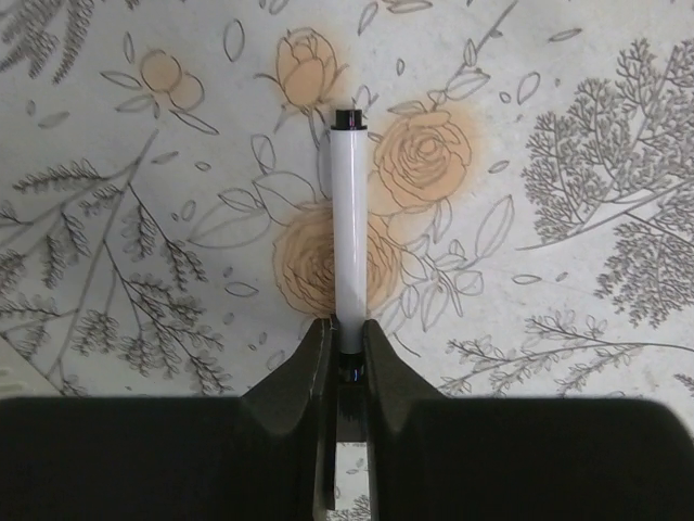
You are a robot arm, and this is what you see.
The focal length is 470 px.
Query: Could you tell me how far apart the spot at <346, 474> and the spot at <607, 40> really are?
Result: The vector from the spot at <346, 474> to the spot at <607, 40> has a length of 16.4 centimeters.
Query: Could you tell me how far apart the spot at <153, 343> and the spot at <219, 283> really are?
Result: The vector from the spot at <153, 343> to the spot at <219, 283> has a length of 3.2 centimeters.
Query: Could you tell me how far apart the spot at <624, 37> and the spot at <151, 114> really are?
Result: The vector from the spot at <624, 37> to the spot at <151, 114> has a length of 12.8 centimeters.
